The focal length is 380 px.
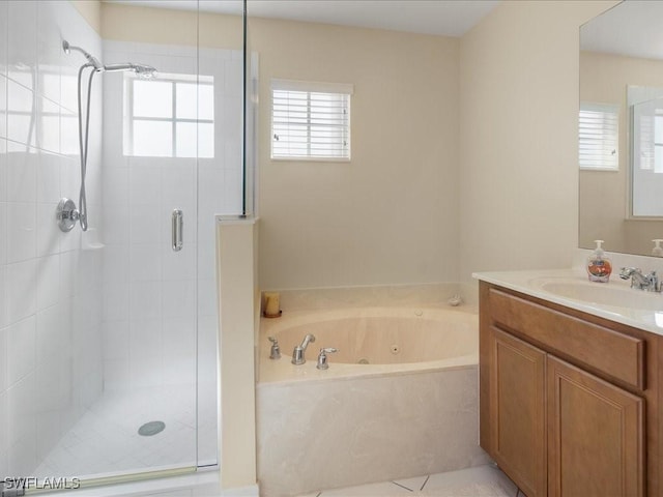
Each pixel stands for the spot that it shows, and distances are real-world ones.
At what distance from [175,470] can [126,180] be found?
1.47 metres

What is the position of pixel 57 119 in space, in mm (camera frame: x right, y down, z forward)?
(-1269, -597, 1778)

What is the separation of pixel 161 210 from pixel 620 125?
2272 mm

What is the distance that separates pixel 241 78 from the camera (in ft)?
6.59

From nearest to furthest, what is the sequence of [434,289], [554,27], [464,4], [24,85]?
[24,85] < [554,27] < [464,4] < [434,289]

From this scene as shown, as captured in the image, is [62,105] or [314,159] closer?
[62,105]

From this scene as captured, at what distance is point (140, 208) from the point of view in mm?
2117

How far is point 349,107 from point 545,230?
1.50 m

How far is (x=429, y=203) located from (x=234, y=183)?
1495mm

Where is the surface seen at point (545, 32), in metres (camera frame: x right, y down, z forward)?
(1.15, -1.17, 2.07)

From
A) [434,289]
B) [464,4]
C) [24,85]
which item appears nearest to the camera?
[24,85]

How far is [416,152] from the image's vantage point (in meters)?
2.81

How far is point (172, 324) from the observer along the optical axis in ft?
7.14

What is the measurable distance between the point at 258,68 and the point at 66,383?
2126 millimetres

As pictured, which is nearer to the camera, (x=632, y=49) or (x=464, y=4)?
(x=632, y=49)

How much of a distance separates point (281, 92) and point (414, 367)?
1958mm

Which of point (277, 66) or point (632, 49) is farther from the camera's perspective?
point (277, 66)

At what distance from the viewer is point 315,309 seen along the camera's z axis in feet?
8.86

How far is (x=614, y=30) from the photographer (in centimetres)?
168

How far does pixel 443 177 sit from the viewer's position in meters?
2.87

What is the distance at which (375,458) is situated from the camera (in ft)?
5.50

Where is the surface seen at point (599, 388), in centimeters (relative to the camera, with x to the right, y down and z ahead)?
(78, 41, 112)

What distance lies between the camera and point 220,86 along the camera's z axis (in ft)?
7.32
